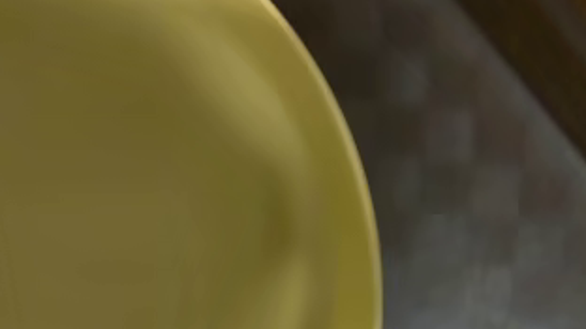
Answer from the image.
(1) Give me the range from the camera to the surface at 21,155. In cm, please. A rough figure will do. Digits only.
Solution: 14
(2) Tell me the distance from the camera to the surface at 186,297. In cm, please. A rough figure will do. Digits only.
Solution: 14
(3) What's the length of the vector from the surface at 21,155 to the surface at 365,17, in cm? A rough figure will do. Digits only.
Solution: 9
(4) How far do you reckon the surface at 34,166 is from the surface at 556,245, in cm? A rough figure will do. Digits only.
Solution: 13
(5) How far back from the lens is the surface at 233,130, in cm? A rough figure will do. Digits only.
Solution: 14
